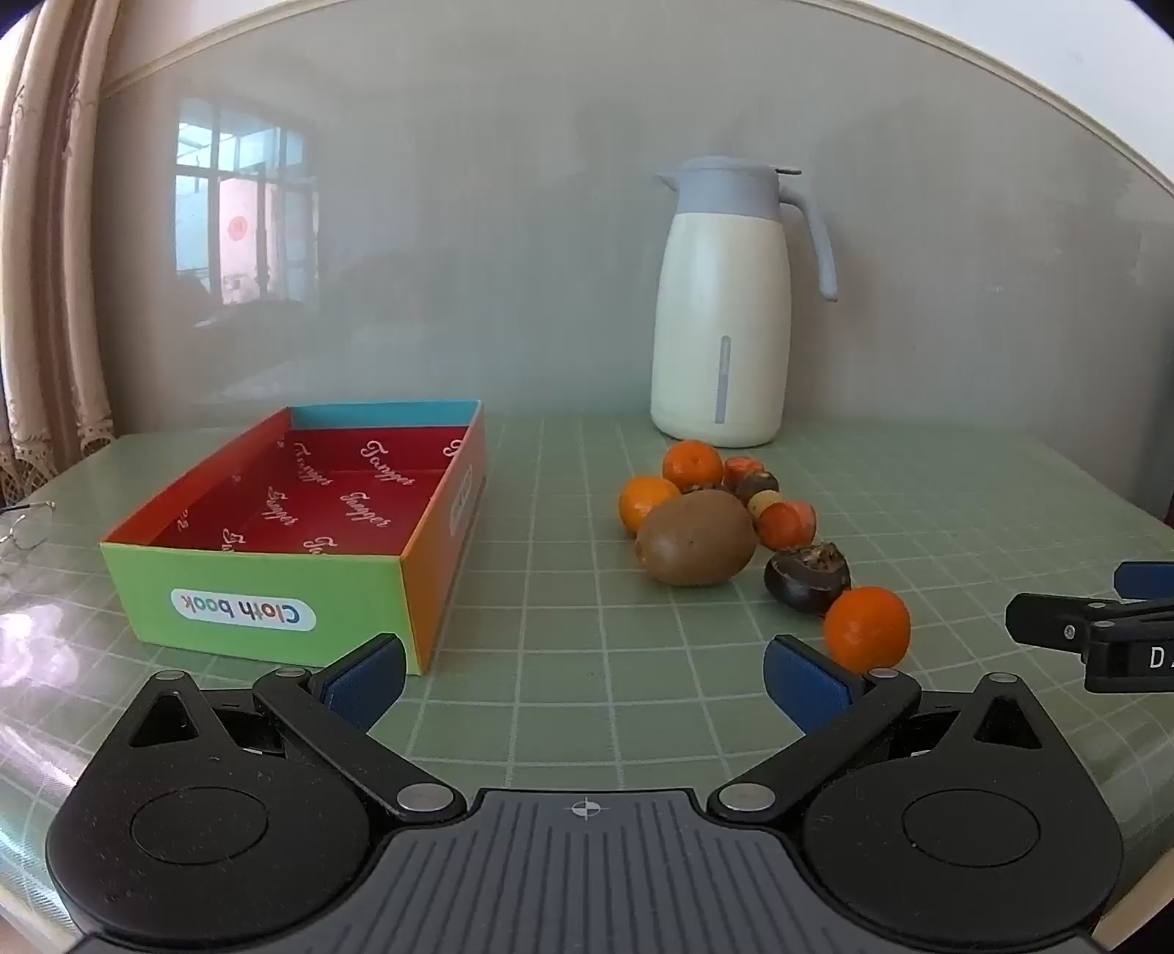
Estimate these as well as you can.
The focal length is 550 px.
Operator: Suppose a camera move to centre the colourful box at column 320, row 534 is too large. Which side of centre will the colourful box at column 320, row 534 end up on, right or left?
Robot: Right.
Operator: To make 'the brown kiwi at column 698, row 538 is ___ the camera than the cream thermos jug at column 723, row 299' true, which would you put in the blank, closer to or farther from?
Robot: Closer to.
